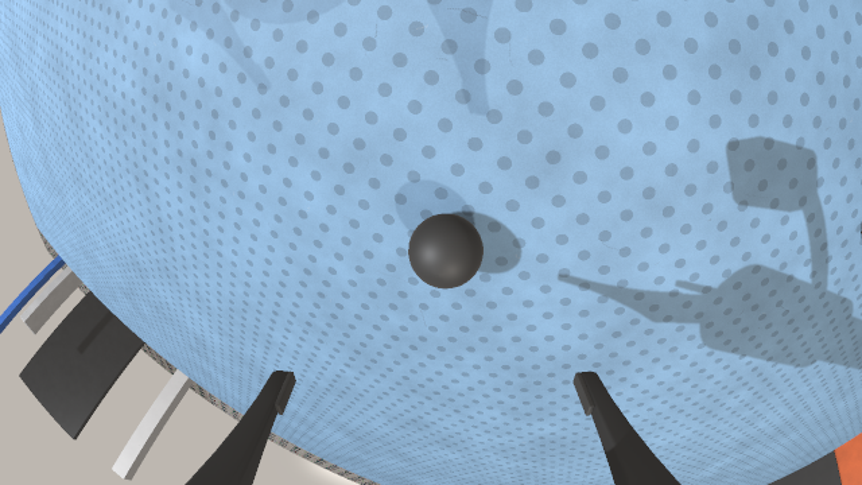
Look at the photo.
Quick one: fingertip distance to the ball? approx. 7.7 cm
Is the spot at x=349, y=429 right of the gripper or left of it? left
Euclidean distance, fingertips → the spot at x=571, y=398? approx. 23.8 cm
Identify whether the end effector should move up or down in the wrist image to point at the spot at x=349, y=429. down
